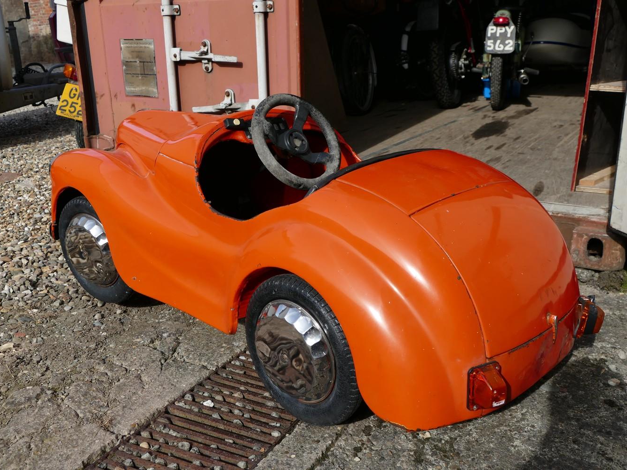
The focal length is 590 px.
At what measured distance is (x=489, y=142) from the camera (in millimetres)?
5592

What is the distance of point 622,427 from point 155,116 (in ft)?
9.46

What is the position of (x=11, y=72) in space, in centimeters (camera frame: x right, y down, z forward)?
(-403, -217, 801)

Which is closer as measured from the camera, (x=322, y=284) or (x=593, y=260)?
(x=322, y=284)

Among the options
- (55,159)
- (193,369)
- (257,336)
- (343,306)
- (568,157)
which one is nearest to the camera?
(343,306)

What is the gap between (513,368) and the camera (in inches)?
83.0

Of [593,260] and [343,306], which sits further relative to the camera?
[593,260]

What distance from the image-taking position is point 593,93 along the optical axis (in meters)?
3.87

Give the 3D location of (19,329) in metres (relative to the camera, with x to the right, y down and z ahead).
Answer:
(-1.65, 0.53, 3.37)

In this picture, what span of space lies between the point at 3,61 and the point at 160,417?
6.83 metres

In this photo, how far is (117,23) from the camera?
220 inches

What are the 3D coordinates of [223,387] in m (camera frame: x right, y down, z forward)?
(-0.42, 0.72, 2.81)

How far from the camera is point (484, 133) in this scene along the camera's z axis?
5904mm

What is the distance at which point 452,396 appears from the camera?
6.70 feet

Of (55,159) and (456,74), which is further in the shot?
(456,74)

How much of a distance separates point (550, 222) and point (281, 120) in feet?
4.33

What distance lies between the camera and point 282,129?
285 cm

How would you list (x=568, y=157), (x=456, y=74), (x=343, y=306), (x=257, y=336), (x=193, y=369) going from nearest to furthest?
(x=343, y=306) < (x=257, y=336) < (x=193, y=369) < (x=568, y=157) < (x=456, y=74)

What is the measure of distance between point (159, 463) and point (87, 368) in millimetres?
856

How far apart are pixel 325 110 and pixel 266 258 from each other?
4.33 metres

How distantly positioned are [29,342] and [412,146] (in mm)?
3704

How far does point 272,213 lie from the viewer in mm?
2473

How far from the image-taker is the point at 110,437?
8.07 ft
